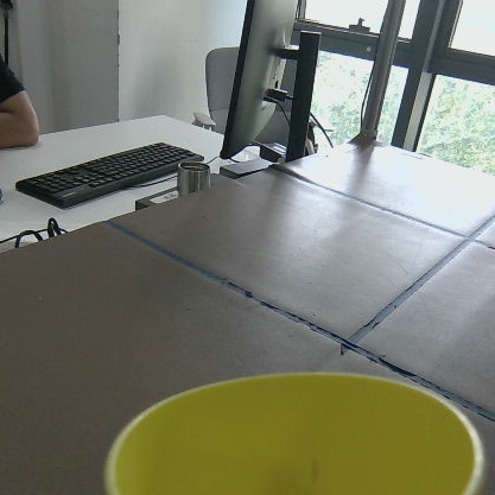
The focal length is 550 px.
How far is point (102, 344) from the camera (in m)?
0.54
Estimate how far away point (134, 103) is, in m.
2.23
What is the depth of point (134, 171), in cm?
117.4
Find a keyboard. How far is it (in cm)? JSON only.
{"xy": [81, 183], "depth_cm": 107.9}
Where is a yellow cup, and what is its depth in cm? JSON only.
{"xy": [297, 471], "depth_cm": 13.1}
